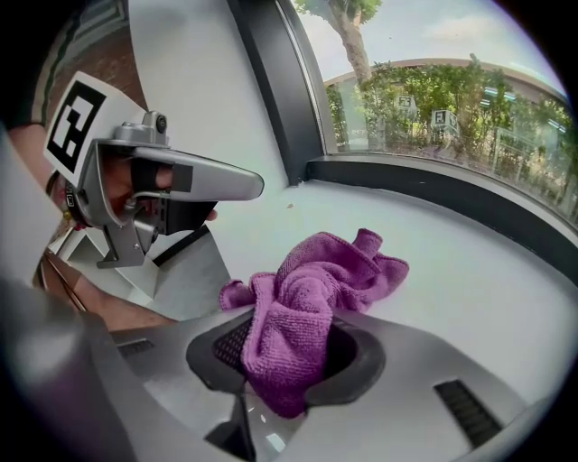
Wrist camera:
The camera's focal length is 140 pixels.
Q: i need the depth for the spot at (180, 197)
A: 7.6 centimetres
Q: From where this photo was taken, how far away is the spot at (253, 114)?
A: 24.9 centimetres
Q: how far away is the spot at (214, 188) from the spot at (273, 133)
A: 29.8 centimetres
